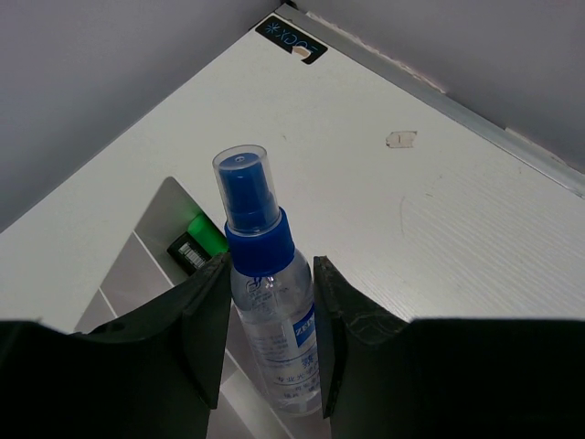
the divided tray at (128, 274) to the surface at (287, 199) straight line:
16.8 cm
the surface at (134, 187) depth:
41.9 cm
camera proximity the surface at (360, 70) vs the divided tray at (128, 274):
The divided tray at (128, 274)
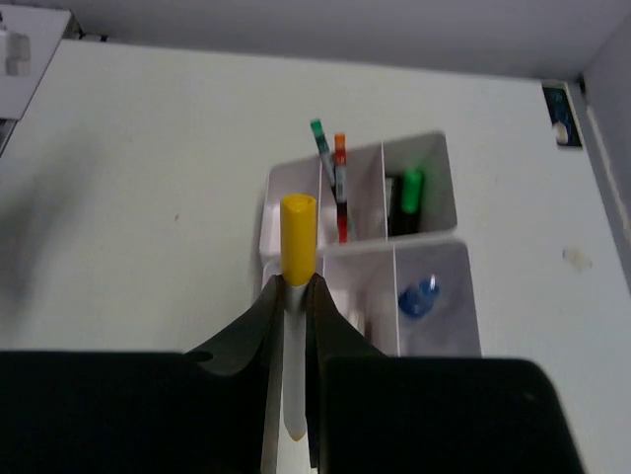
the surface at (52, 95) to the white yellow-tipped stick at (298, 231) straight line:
49.6 cm
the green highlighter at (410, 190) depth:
34.9 cm
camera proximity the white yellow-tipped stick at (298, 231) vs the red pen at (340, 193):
The white yellow-tipped stick
